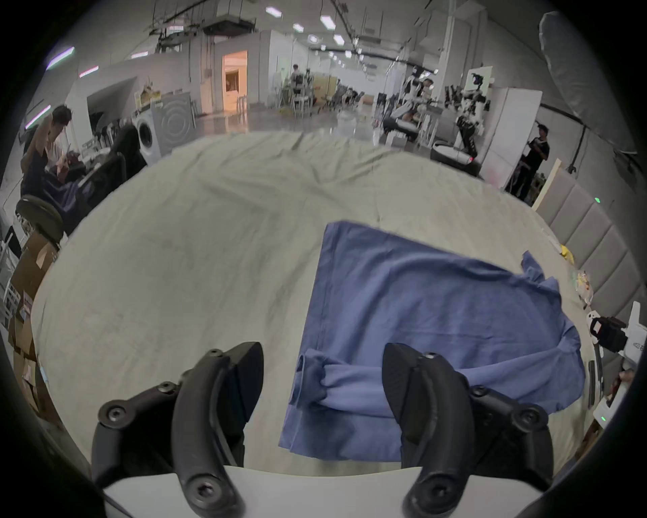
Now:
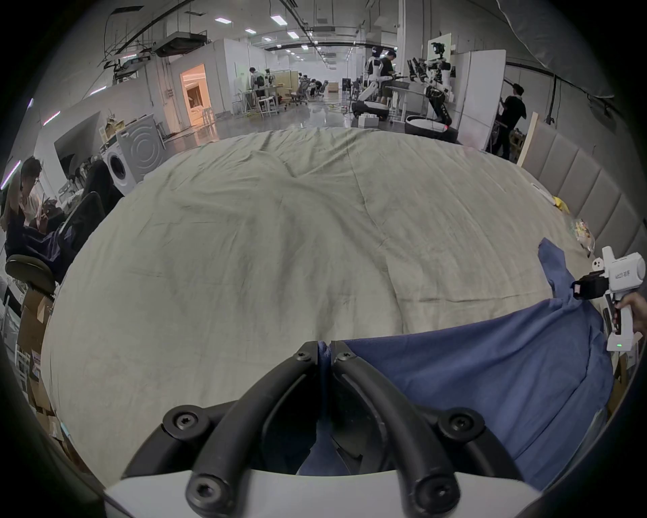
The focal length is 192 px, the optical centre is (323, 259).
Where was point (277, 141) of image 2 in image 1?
[307, 144]
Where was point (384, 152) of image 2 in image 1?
[407, 175]
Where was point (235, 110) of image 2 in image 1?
[269, 103]
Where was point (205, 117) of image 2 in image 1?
[239, 104]
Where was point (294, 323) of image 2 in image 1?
[299, 315]
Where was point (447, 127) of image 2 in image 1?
[471, 160]
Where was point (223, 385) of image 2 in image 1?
hidden
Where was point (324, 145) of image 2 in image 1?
[351, 157]
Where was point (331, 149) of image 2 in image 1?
[357, 163]
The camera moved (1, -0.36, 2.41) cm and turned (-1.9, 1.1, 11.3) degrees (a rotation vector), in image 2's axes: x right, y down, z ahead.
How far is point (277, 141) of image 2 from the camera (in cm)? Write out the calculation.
Same point in image 1: (307, 144)
Lens distortion: too large to triangulate
Estimated depth ~ 55.5 cm
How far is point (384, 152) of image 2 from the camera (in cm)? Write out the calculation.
Same point in image 1: (407, 175)
Lens distortion: too large to triangulate
Estimated depth ~ 47.7 cm
